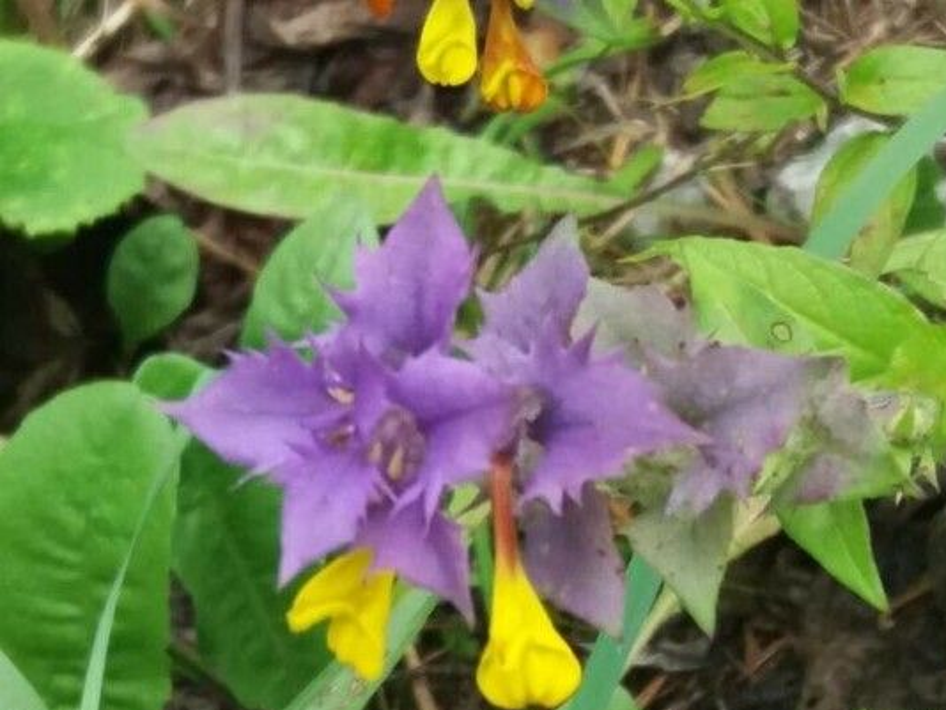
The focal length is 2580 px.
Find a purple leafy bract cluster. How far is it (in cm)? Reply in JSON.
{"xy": [491, 404], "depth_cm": 17.7}
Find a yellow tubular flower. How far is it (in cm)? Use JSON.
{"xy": [519, 625], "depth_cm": 18.2}
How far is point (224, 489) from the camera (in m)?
0.269
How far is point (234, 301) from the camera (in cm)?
32.5
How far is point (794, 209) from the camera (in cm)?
29.7
